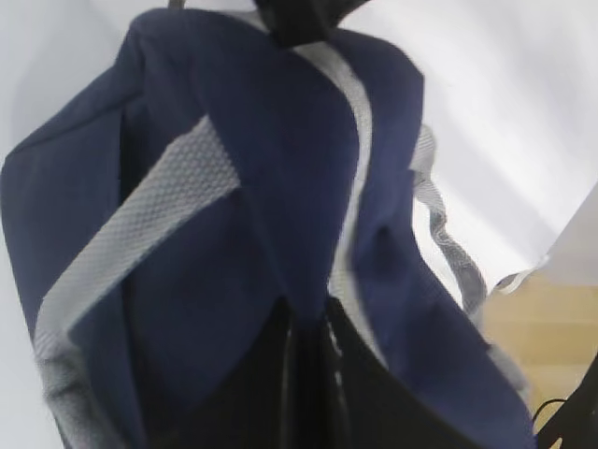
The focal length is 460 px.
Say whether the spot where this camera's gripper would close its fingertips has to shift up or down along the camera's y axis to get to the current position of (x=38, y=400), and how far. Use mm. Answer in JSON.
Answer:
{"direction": "down", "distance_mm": 83}

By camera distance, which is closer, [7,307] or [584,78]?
[7,307]

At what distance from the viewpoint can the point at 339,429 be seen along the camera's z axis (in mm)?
65

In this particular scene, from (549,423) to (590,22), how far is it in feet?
1.532

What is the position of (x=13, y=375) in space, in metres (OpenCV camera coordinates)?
(-0.169, 0.098, 0.274)

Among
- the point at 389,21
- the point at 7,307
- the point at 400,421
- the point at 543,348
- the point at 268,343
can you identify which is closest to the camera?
the point at 400,421

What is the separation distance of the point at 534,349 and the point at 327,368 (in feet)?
5.532

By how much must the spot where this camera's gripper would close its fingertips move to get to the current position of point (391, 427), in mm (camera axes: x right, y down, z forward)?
(11, -1, -56)

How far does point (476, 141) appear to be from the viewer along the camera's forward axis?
1.472ft

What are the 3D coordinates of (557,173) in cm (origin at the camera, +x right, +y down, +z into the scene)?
(27.4, -3.8, 49.3)

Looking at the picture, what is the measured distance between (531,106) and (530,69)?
41 millimetres

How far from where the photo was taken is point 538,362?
152.1cm

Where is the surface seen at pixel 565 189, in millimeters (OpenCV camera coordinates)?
(285, -21, 496)

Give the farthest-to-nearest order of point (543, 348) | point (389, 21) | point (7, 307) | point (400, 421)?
1. point (543, 348)
2. point (389, 21)
3. point (7, 307)
4. point (400, 421)

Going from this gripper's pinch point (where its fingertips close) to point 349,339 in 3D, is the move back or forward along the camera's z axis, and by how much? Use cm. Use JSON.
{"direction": "back", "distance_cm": 2.7}

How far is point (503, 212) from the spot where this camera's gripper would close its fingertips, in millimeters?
387

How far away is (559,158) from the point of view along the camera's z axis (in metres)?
0.497

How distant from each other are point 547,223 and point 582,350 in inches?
56.17

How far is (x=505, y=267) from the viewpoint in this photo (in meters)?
0.446

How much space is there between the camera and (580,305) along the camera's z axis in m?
1.625

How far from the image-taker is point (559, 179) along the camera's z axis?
493mm

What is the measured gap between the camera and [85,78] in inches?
12.27

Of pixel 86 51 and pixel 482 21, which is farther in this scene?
pixel 482 21

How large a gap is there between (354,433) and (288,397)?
0.015m

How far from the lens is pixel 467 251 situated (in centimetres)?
42.7

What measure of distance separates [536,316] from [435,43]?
4.521 feet

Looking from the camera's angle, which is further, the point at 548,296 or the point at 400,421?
the point at 548,296
